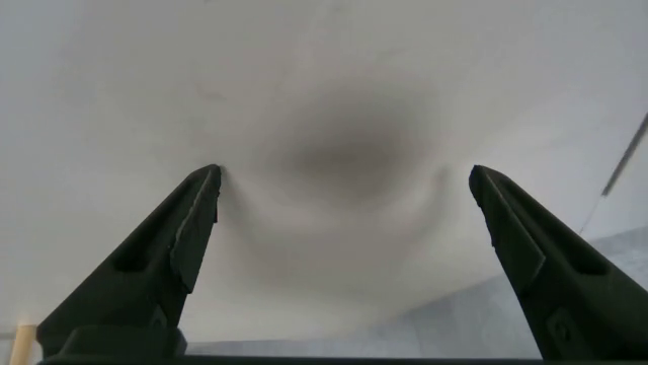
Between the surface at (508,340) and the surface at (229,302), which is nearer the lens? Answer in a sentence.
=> For the surface at (229,302) versus the surface at (508,340), closer to the camera is the surface at (229,302).
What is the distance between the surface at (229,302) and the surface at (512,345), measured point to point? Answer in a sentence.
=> The surface at (229,302) and the surface at (512,345) are 511 millimetres apart.
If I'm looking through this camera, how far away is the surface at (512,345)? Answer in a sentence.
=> The camera's distance to the surface at (512,345) comes out to 552 millimetres.
